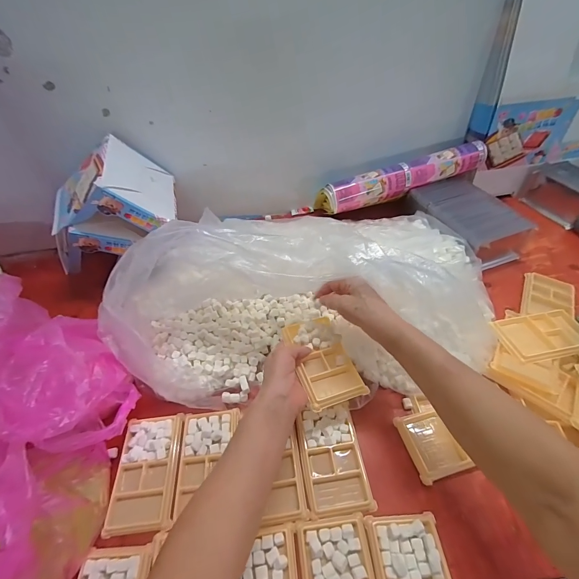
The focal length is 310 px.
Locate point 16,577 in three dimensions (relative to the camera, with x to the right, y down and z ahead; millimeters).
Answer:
(-262, 276, 302)

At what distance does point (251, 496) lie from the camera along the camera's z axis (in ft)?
0.98

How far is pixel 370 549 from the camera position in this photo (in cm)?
35.5

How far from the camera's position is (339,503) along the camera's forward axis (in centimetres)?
38.7

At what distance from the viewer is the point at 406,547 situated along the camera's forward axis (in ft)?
1.14

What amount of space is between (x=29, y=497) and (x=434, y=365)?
0.42 metres

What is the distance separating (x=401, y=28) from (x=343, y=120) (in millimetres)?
228

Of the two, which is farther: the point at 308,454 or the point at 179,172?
the point at 179,172

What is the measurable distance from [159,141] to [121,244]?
0.23m

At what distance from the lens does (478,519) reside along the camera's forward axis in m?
0.38

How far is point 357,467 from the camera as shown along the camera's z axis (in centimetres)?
41.2

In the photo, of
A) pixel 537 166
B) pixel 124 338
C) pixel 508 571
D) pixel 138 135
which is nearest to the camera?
pixel 508 571

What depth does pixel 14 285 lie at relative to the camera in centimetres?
42.6

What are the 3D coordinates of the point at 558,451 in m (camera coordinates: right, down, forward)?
(0.216, 0.130, 0.252)

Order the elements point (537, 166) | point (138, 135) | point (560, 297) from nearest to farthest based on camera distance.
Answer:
point (560, 297), point (138, 135), point (537, 166)

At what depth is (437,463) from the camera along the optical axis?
0.40 metres

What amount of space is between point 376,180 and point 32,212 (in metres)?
0.77

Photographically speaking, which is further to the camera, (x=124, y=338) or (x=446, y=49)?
(x=446, y=49)

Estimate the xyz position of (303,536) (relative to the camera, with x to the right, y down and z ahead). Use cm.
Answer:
(1.7, 28.5, 36.3)

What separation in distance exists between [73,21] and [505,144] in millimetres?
860

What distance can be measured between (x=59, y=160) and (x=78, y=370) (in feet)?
1.67

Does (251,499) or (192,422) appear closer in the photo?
(251,499)

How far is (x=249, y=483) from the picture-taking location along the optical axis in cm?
30.1
